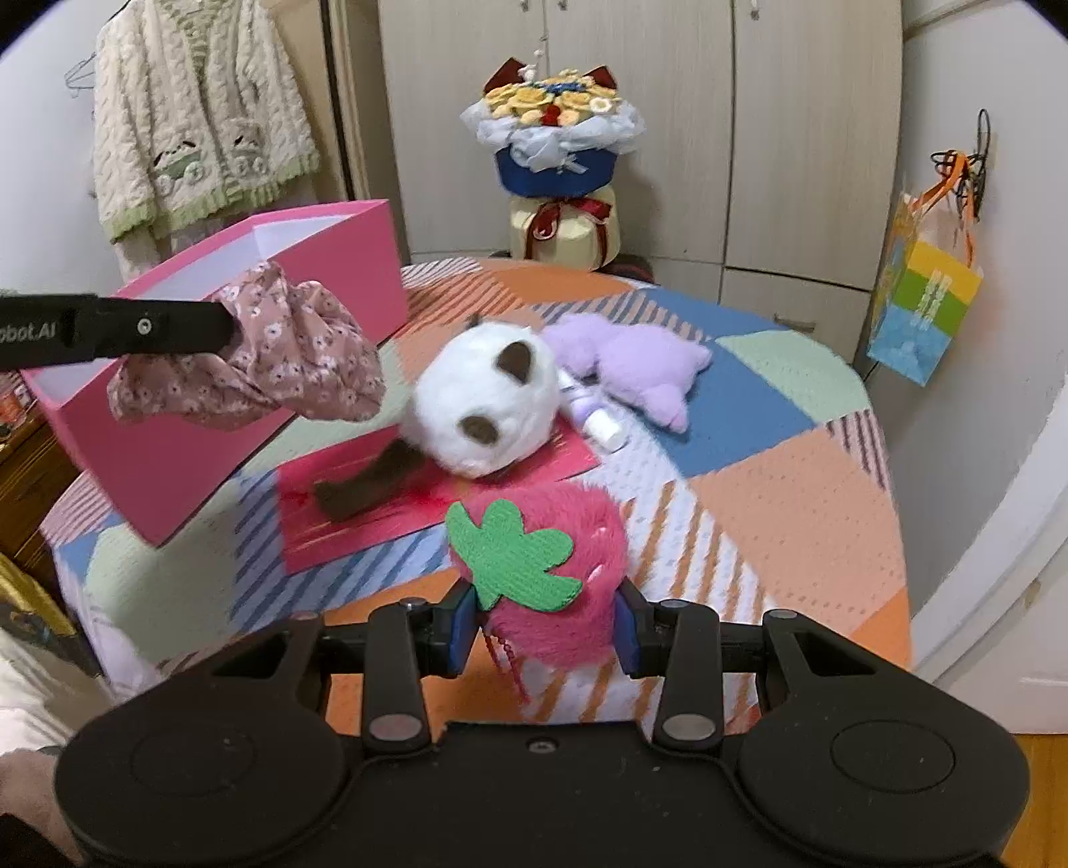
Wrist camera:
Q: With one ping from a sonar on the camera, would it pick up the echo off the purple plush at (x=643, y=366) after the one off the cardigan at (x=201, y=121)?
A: no
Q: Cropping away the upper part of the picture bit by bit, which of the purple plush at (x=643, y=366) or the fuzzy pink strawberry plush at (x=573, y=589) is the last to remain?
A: the fuzzy pink strawberry plush
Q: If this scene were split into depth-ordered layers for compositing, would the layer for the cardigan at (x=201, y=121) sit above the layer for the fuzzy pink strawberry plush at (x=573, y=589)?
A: no
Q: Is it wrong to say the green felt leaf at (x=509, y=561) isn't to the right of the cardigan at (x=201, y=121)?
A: yes
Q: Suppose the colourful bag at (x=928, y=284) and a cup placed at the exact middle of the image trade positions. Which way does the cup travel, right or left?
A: right
